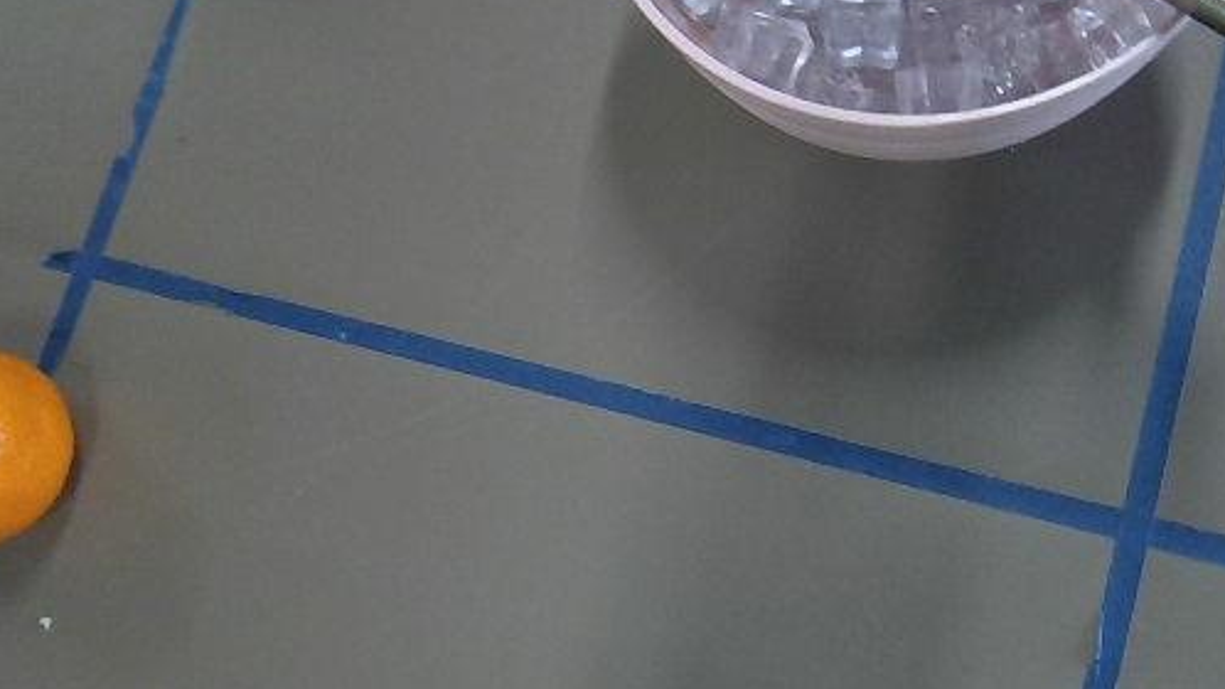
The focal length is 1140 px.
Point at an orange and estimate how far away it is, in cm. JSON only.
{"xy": [23, 419], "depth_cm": 39.9}
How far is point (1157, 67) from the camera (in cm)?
40.2
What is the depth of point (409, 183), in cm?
43.1
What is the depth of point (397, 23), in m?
0.445
